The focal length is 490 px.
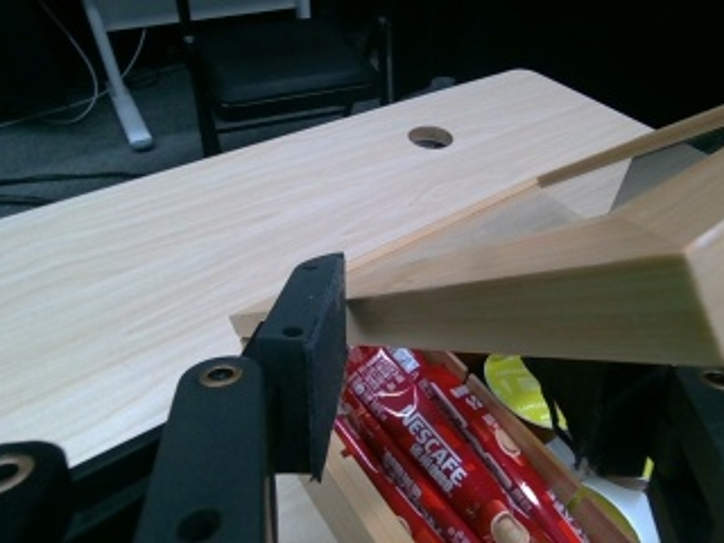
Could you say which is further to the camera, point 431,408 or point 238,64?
point 238,64

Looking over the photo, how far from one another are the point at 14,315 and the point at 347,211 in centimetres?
25.6

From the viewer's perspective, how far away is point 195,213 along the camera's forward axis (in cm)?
43.5

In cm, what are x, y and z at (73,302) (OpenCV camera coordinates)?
(-20.3, 2.2, 36.1)

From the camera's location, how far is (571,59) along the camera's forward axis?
4.030ft

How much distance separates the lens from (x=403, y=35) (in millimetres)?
1810

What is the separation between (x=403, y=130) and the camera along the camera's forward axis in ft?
1.81

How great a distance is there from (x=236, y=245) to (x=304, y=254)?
0.184 feet

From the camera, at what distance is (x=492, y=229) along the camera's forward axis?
11.85 inches

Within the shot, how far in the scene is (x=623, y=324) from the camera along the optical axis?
51 mm

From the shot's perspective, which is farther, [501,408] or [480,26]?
[480,26]

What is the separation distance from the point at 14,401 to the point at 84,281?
100mm

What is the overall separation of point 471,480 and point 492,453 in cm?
1.9

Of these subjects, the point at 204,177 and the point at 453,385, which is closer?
the point at 453,385

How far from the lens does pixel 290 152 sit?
0.51 metres

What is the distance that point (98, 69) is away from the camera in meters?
1.90

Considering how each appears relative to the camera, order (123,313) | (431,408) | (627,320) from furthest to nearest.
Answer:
(123,313) > (431,408) > (627,320)

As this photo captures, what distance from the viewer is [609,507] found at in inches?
7.64

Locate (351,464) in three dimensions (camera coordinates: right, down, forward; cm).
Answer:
(-0.4, 7.9, 20.0)

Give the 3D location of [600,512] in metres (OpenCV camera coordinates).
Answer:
(0.095, 0.096, 0.187)

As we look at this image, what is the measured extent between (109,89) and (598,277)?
2158 mm

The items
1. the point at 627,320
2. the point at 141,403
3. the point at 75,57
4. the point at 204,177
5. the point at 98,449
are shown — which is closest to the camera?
the point at 627,320

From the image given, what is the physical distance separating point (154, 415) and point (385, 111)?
16.56 inches
